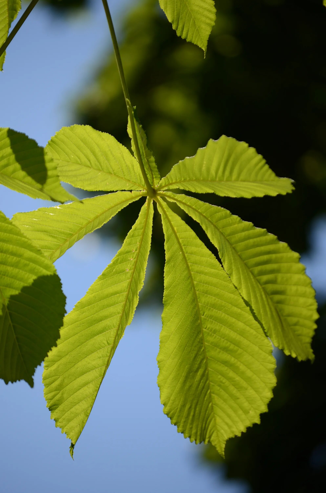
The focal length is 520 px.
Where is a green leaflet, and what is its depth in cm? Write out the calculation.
Location: (209, 344)
Edges: (159, 200), (222, 453)
Size in the image = √((222 − 159)² + (453 − 200)²) = 261 px
True size ≈ 17.0 cm
Distance = focal length × true size / size in the image = 520 × 17.0 / 261 = 33.9 cm
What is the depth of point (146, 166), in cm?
35.3
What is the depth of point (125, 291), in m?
0.352
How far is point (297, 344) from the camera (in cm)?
31.6
